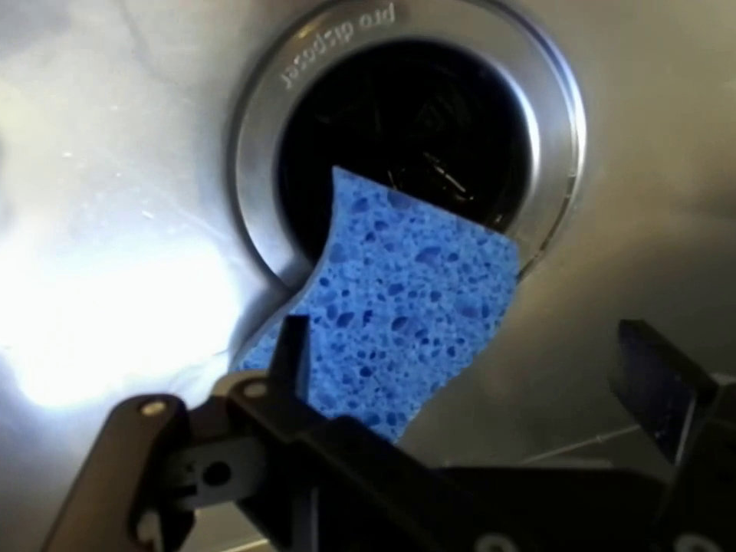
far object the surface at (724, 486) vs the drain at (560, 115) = The drain at (560, 115).
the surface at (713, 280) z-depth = 22.0 centimeters.
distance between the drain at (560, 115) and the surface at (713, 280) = 9.4 centimeters.
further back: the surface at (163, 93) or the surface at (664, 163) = The surface at (664, 163).
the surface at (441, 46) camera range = 17.7 centimeters.
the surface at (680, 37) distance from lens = 17.9 centimeters.
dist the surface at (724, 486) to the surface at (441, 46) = 14.2 centimeters.
